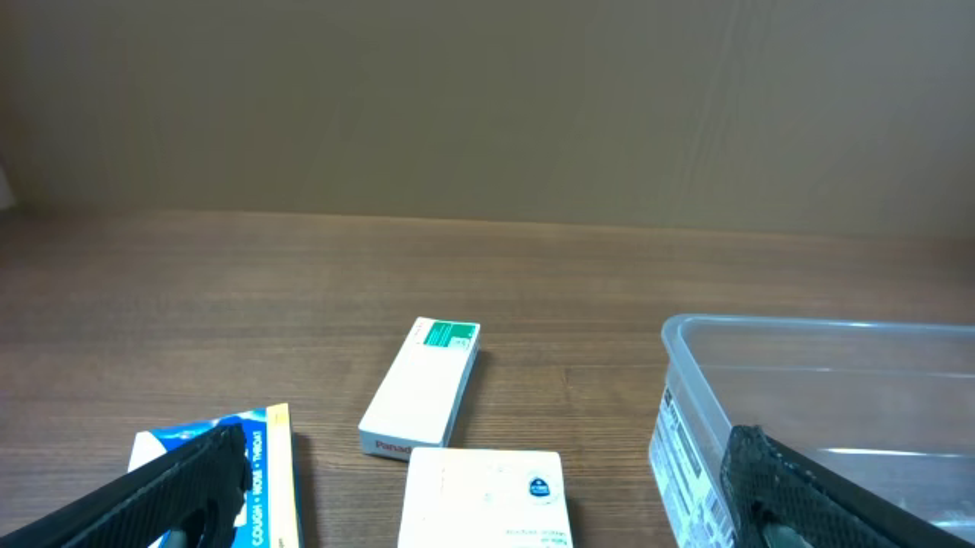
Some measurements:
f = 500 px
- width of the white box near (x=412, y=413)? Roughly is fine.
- 0.05 m
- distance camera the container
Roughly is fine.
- 0.30 m
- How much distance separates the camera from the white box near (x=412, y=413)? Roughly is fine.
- 0.30 m
